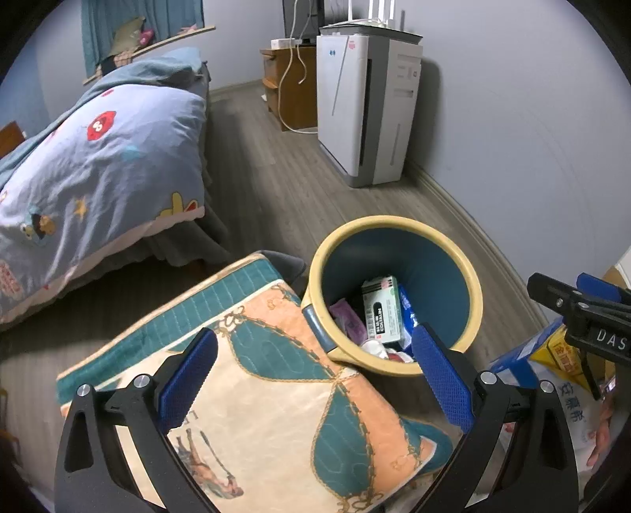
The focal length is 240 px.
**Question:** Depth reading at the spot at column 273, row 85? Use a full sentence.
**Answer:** The spot at column 273, row 85 lies at roughly 109.0 centimeters from the camera.

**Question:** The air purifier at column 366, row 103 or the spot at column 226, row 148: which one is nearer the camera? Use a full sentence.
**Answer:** Of the air purifier at column 366, row 103 and the spot at column 226, row 148, the one in front from the camera's view is the air purifier at column 366, row 103.

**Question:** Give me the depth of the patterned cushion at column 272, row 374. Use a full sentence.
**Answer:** The patterned cushion at column 272, row 374 is at a depth of 27.7 centimeters.

